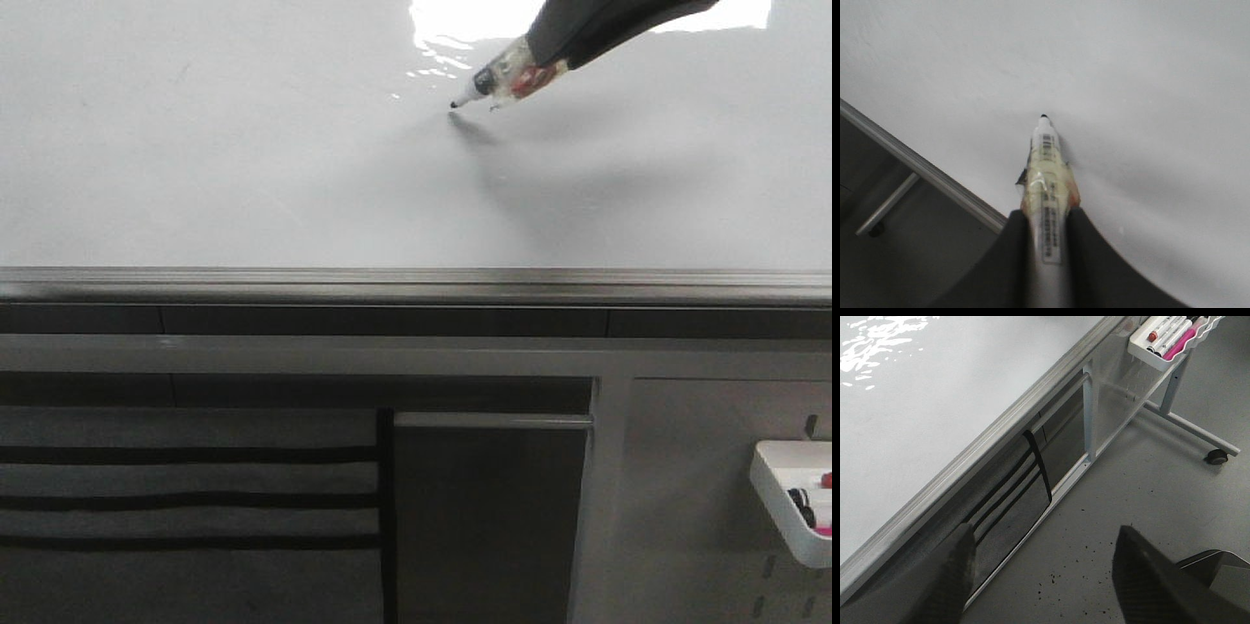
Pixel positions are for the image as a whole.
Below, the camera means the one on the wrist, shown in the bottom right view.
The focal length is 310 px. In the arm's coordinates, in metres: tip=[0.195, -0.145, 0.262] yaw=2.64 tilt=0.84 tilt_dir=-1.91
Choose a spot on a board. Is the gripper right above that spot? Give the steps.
Board: at (923, 399)
Going straight down, the gripper lands at: (1091, 612)
Error right in the picture: about -0.127 m
Error up in the picture: about 0.151 m
Picture right, in the arm's axes = (cos(yaw), sin(yaw)) = (cos(2.64), sin(2.64)) = (-0.877, 0.481)
Picture up, in the arm's axes = (-sin(yaw), cos(yaw)) = (-0.481, -0.877)
Move = error right * picture right + error up * picture up = -0.127 * (-0.877, 0.481) + 0.151 * (-0.481, -0.877) = (0.039, -0.194) m
Goal = tip + move = (0.195, -0.145) + (0.039, -0.194) = (0.234, -0.339) m
Length of the move = sqrt(0.039^2 + (-0.194)^2) = 0.198 m
Lined up (within 0.02 m)? 0.198 >= 0.02, so no
